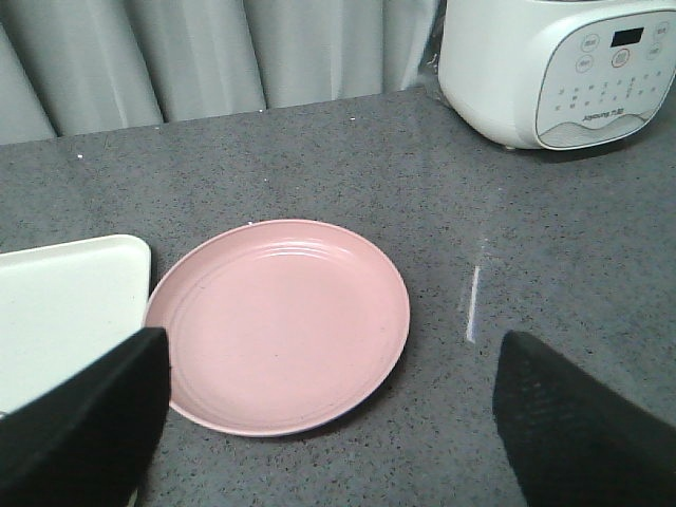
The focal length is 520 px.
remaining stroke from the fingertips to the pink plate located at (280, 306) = 273 mm
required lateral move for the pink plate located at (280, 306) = Left
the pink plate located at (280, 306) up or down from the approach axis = Down
